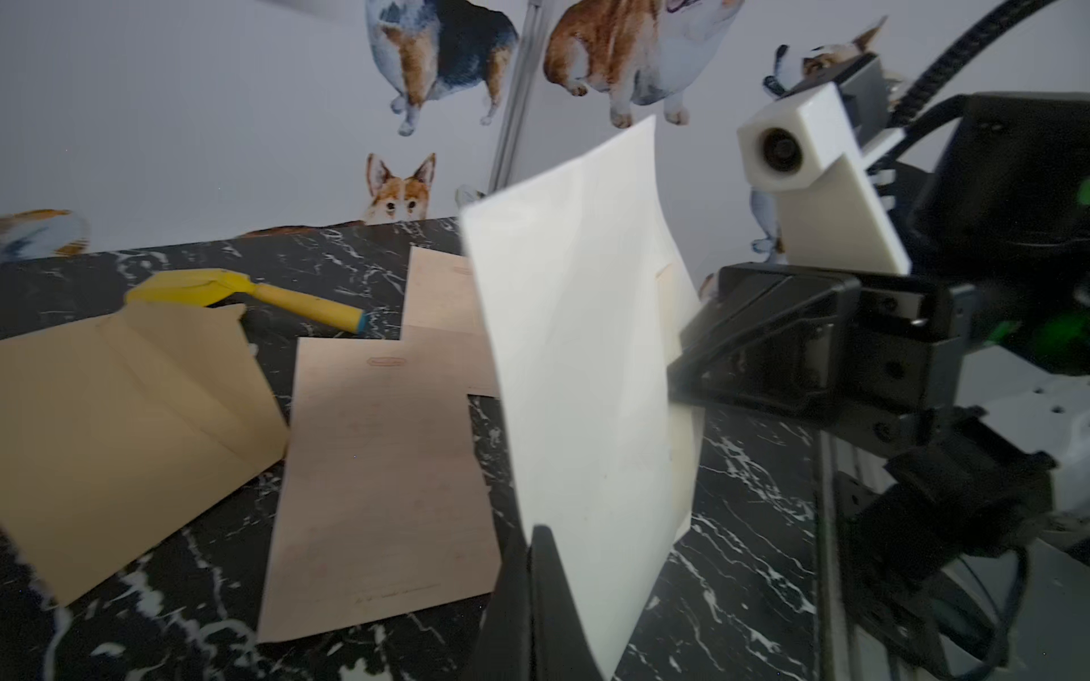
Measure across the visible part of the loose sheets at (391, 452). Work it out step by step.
Actual size ≈ 14.5 cm
Endpoints: (289, 438), (480, 465)
Apparent size = √((480 − 289)² + (465 − 438)²) = 193 px
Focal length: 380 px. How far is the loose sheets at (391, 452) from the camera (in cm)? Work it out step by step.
Distance from the camera = focal length × actual size / apparent size = 380 × 14.5 / 193 = 28.5 cm
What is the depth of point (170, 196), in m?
0.432
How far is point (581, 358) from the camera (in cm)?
10.1
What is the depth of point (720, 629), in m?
0.274
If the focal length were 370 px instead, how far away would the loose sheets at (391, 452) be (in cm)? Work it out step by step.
Distance from the camera = focal length × actual size / apparent size = 370 × 14.5 / 193 = 27.8 cm
